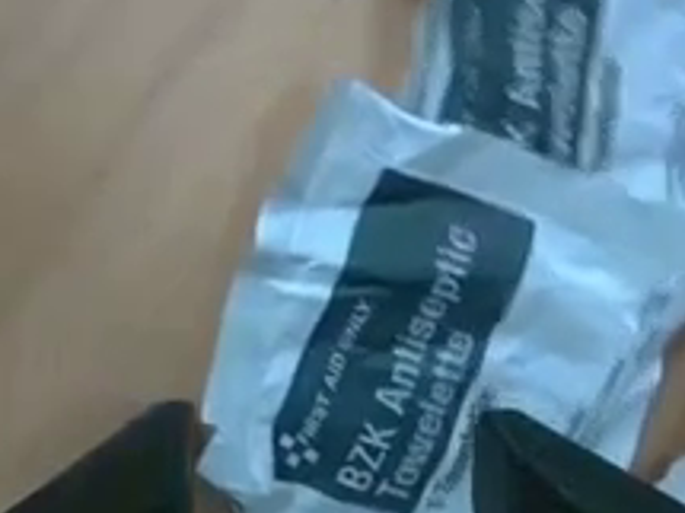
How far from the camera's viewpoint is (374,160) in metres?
0.108

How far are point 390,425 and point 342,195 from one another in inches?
0.99

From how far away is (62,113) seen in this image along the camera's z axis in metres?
0.099

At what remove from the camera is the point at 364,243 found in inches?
4.27

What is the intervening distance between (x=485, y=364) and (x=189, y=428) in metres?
0.033

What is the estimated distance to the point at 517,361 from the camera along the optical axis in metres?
0.114

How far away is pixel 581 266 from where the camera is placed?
11.5cm

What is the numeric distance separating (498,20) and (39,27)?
4.7cm

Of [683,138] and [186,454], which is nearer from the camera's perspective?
[186,454]

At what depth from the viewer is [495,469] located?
0.100 metres

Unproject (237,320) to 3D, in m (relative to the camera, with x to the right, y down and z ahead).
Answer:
(-0.011, 0.007, 0.107)

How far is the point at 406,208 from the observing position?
0.359ft

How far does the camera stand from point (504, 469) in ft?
0.315

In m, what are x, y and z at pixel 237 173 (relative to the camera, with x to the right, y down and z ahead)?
(-0.011, -0.008, 0.106)

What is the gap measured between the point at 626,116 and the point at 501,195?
0.057 ft

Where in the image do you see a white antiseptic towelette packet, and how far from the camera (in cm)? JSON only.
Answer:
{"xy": [412, 352], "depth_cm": 11.1}
